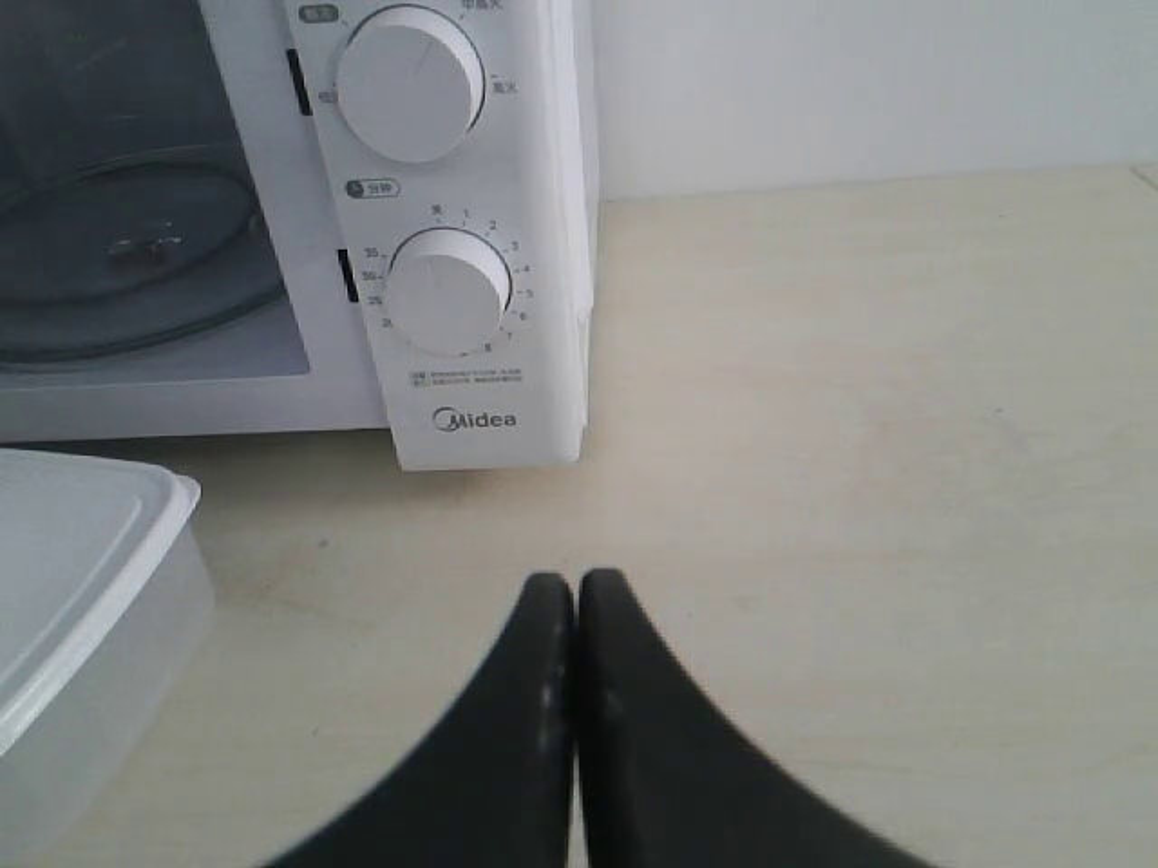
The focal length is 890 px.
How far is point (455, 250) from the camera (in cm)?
31.4
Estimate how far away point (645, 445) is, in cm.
41.5
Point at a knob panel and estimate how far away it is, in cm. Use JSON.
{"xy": [449, 292], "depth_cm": 32.0}
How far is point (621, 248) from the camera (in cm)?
59.1
